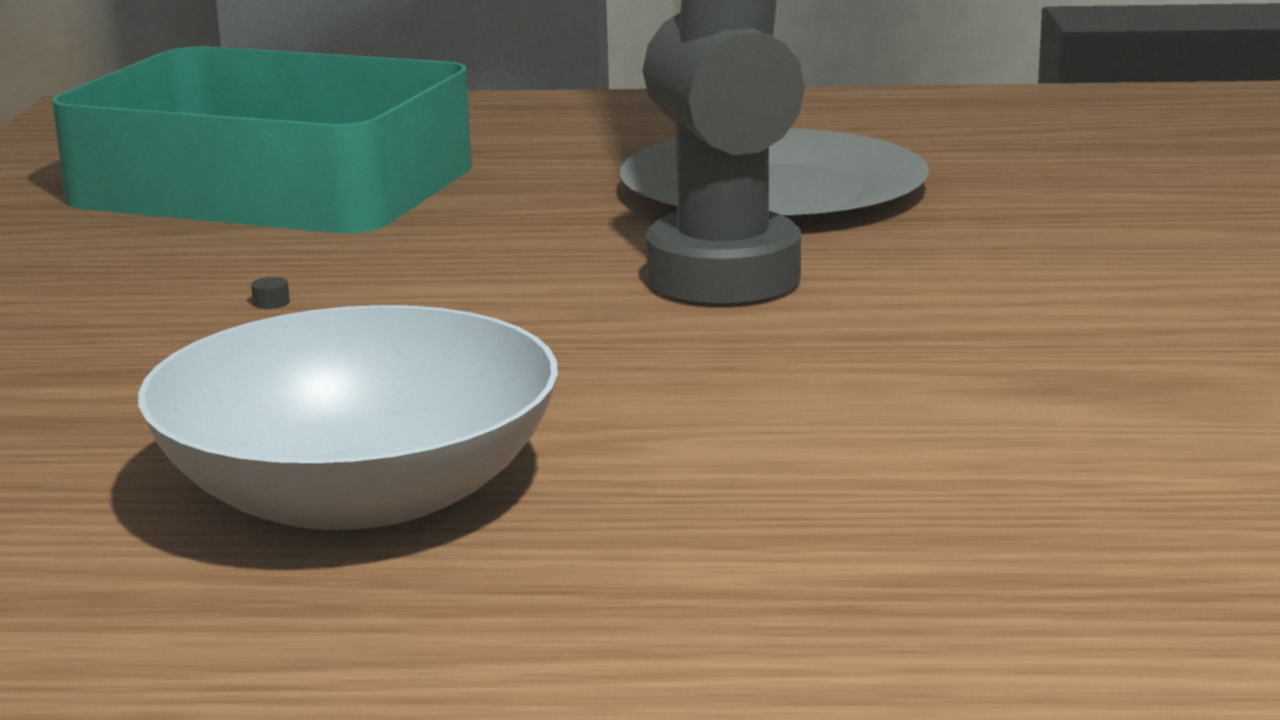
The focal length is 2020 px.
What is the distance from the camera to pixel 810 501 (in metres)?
0.924

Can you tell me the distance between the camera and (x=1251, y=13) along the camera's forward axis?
262.8 centimetres

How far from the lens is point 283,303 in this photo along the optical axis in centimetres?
118.3

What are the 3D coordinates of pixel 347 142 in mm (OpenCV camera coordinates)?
(-187, -139, 1289)

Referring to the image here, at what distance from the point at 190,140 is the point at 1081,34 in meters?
1.516

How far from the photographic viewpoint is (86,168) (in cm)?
136.1

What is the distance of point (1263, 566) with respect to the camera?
855 millimetres

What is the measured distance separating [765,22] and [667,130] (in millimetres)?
401

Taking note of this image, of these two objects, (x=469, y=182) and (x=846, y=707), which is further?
(x=469, y=182)

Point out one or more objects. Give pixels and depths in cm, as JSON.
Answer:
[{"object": "bowl", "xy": [350, 411], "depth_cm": 100.0}, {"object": "bin", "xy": [265, 153], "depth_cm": 130.9}]

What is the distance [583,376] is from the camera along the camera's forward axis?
1.072 metres

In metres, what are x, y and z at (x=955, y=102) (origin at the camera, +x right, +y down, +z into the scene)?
(0.248, -0.203, 1.588)

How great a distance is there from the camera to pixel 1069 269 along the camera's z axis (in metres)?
1.213

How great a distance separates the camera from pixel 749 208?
1.164 metres

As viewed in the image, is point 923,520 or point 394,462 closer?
point 394,462

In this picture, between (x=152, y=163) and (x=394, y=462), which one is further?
(x=152, y=163)

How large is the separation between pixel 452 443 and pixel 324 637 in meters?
0.098

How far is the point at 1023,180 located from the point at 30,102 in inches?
129.54
